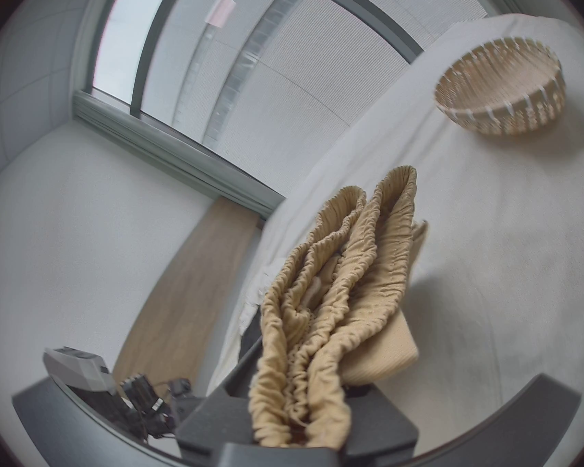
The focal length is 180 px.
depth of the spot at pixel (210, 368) 0.718 m
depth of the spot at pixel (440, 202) 0.238 m
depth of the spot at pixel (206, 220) 1.240 m
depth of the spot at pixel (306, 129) 1.092 m
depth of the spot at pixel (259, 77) 0.902 m
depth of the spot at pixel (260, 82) 0.921 m
